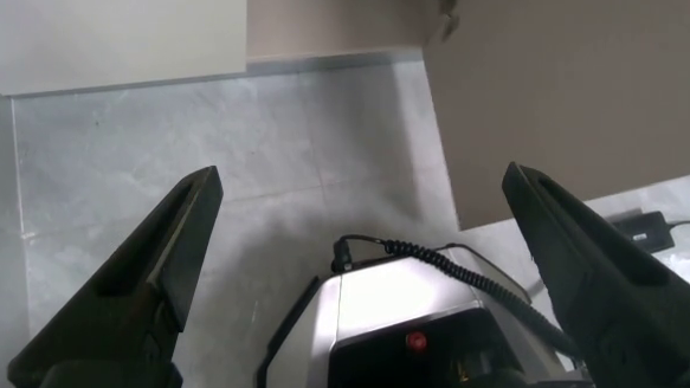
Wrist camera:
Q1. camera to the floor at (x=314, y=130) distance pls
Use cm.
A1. 81.2 cm

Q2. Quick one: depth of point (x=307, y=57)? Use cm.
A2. 68.4 cm

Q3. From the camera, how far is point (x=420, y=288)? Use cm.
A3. 56.3 cm

